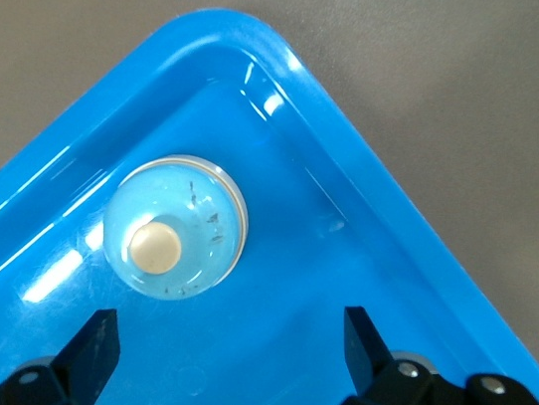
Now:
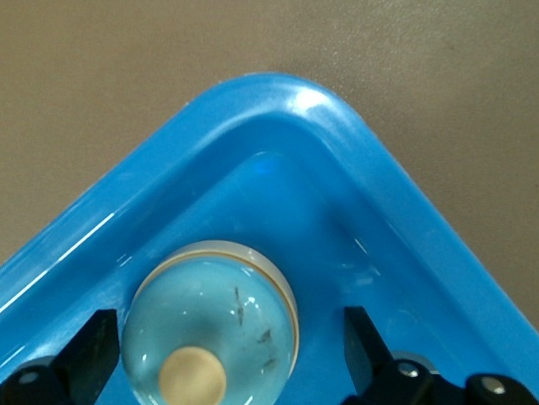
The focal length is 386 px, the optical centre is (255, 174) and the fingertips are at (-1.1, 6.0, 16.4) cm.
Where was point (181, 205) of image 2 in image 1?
[151, 123]
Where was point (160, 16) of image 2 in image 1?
out of view
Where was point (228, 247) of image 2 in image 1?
[190, 158]
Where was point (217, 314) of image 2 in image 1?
[175, 201]
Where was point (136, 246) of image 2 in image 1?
[115, 158]
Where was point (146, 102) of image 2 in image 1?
[121, 39]
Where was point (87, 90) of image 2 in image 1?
[70, 26]
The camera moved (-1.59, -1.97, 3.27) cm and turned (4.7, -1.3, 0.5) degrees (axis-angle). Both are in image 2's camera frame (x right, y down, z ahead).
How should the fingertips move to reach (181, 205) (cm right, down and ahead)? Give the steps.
Match in image 1: (151, 123)
Lens distortion: small
Corrected for the turn = (151, 123) rotated by (-4.7, 1.3, -0.5) degrees = (161, 156)
Parallax in y = 156 - 205 = -49 px
Pixels from centre = 156 - 174 = -18 px
Depth = (focal length × move down - pixels from centre × move ahead) / parallax = (386 × (-1.97) - (-18) × 3.27) / (-49) = (-760.42 - (-58.86)) / (-49) = -701.56 / (-49) = 14.3 cm
Right of the camera = (x - centre x) × depth / focal length = (181 - 255) × 14.3 / 386 = -2.7 cm
Down from the camera = (y - centre y) × depth / focal length = (205 - 174) × 14.3 / 386 = 1.1 cm
Offset = (right, down, depth) - fingertips = (-2.7, 1.1, 14.3) - (-1.1, 6.0, 16.4) = (-1.6, -4.9, -2.1) cm
Is that point where the fingertips would close? no
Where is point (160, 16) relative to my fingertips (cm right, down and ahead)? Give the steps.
Match in image 1: out of view, so can't triangulate
Depth ≈ 15.2 cm
Right of the camera = (x - centre x) × depth / focal length = (160 - 255) × 15.2 / 386 = -3.7 cm
Down from the camera = (y - centre y) × depth / focal length = (16 - 174) × 15.2 / 386 = -6.2 cm
Offset = (right, down, depth) - fingertips = (-3.7, -6.2, 15.2) - (-1.1, 6.0, 16.4) = (-2.6, -12.2, -1.2) cm
Is that point where the fingertips would close? no
